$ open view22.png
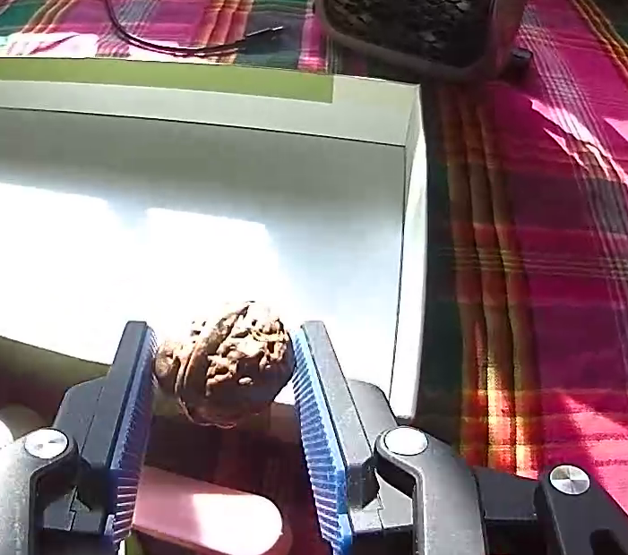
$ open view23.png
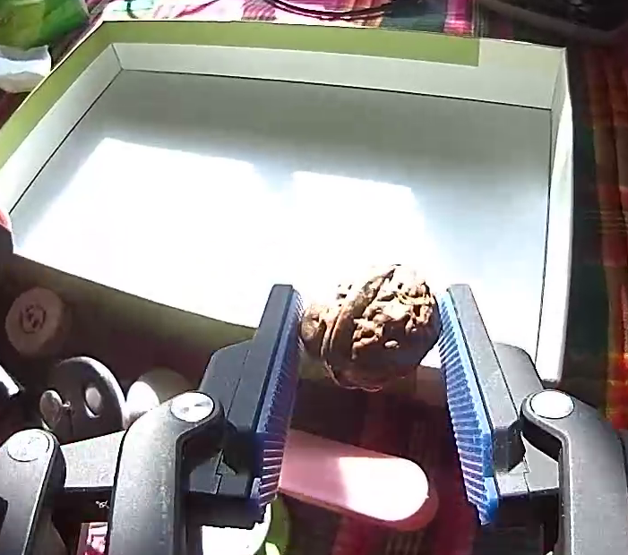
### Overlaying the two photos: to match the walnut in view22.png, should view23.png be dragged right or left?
Left

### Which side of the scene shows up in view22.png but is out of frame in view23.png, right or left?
Right

